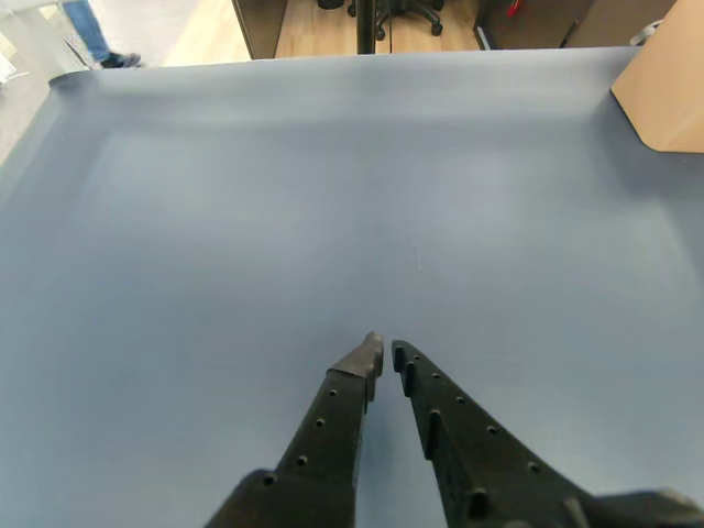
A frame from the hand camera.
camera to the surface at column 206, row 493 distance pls About 148 mm
